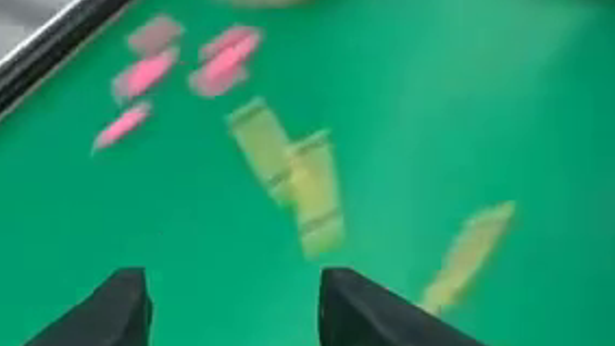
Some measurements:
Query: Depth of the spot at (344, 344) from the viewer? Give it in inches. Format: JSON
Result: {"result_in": 3.7}
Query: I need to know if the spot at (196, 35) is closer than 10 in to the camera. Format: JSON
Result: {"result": false}
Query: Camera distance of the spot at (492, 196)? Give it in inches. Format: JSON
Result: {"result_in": 18.2}
